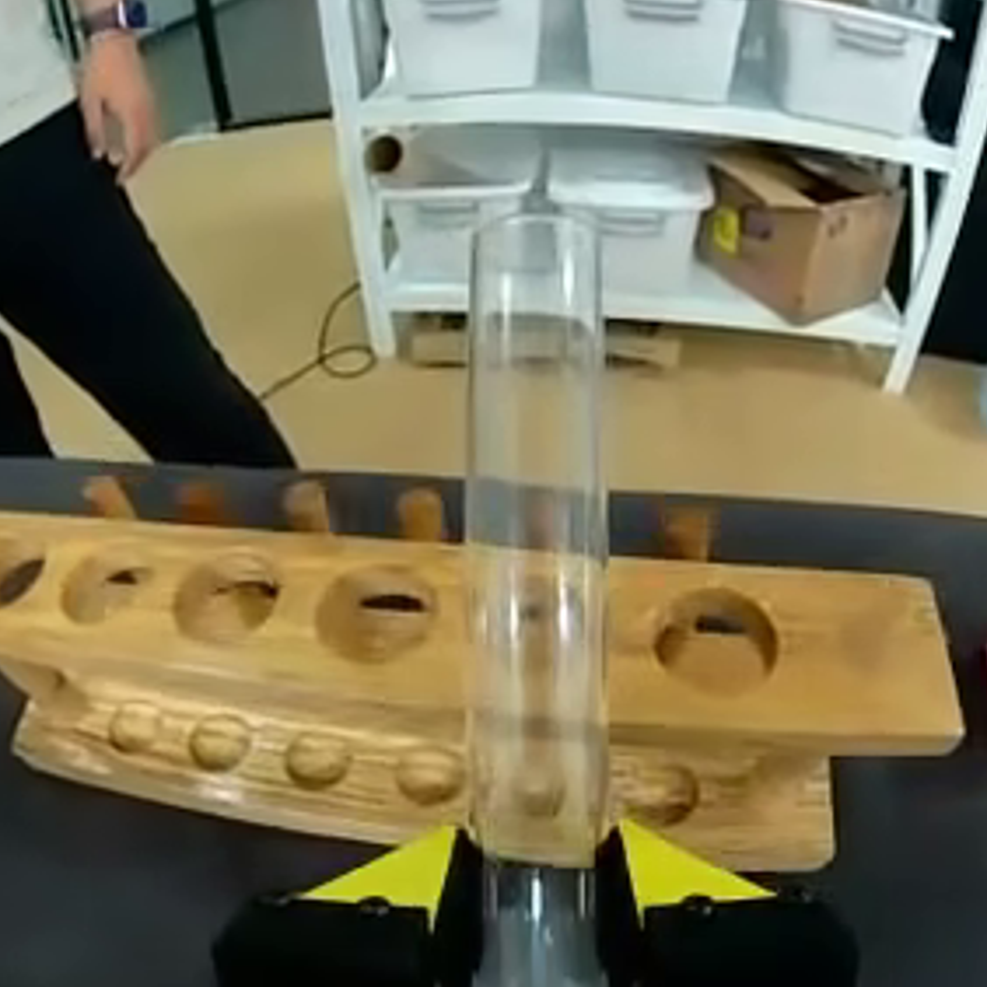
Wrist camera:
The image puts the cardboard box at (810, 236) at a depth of 120.6 centimeters.
